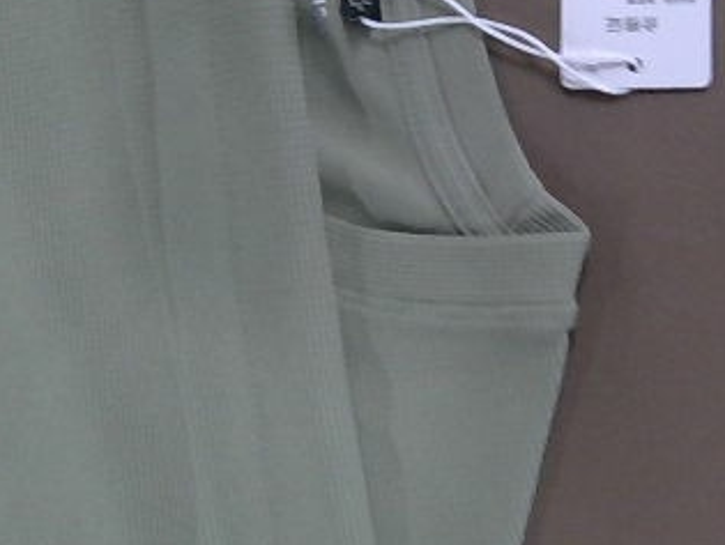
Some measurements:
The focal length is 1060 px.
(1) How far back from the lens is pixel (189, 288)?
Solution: I'd say 31.3 centimeters.
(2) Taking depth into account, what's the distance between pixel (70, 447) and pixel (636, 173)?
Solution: That's roughly 18.2 centimeters.
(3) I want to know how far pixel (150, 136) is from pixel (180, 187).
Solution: Around 2.0 centimeters, point to point.
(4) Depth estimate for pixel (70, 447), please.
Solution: 32.8 centimeters.
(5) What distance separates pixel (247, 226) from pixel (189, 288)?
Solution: 2.6 centimeters
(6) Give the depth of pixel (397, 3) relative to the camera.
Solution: 29.4 centimeters, roughly.
